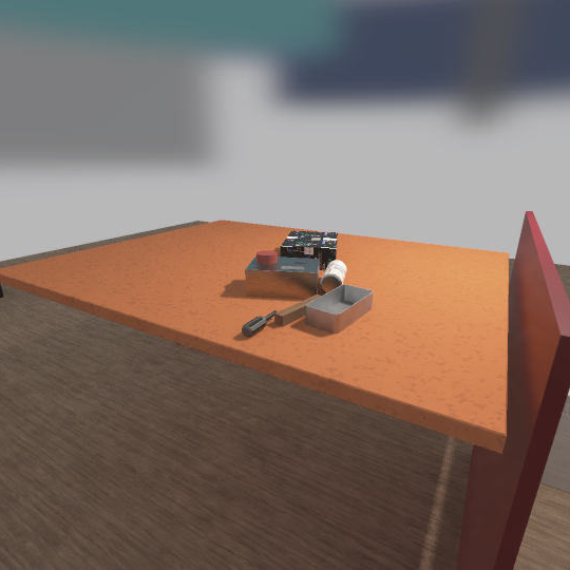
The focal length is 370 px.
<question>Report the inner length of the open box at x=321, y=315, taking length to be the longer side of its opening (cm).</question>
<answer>Roughly 16 centimeters.</answer>
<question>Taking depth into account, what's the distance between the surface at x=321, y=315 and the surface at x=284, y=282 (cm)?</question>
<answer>Roughly 18 centimeters.</answer>
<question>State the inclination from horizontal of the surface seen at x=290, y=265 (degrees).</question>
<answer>Roughly 1°.</answer>
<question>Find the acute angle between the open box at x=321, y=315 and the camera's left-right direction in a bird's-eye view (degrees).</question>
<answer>Roughly 53°.</answer>
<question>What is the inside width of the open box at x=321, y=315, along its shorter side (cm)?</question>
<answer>Roughly 7 centimeters.</answer>
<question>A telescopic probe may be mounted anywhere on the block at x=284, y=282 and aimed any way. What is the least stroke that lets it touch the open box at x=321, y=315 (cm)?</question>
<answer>Roughly 5 centimeters.</answer>
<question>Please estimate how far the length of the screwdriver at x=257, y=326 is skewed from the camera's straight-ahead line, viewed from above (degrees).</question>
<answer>Roughly 30°.</answer>
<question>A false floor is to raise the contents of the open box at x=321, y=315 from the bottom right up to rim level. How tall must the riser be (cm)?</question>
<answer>Roughly 4 centimeters.</answer>
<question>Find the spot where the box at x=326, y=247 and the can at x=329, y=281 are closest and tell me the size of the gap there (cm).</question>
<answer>Roughly 6 centimeters.</answer>
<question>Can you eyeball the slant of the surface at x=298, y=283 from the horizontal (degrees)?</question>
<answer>Roughly 90°.</answer>
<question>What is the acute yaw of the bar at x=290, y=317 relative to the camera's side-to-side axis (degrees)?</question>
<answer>Roughly 49°.</answer>
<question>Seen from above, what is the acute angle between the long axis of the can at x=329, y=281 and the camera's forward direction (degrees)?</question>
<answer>Roughly 14°.</answer>
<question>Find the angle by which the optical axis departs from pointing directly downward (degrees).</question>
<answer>Roughly 71°.</answer>
